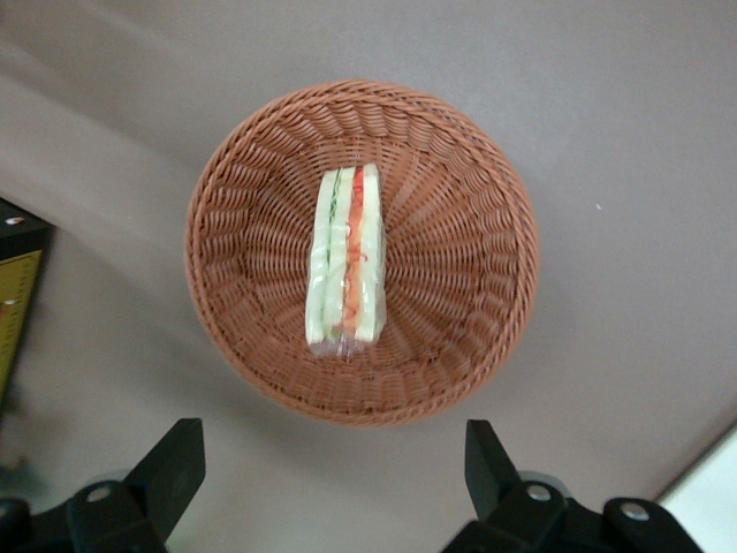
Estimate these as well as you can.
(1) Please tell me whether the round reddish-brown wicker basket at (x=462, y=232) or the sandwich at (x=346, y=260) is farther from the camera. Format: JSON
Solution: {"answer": "round reddish-brown wicker basket"}
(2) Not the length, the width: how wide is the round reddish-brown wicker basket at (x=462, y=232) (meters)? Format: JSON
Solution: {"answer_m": 0.288}
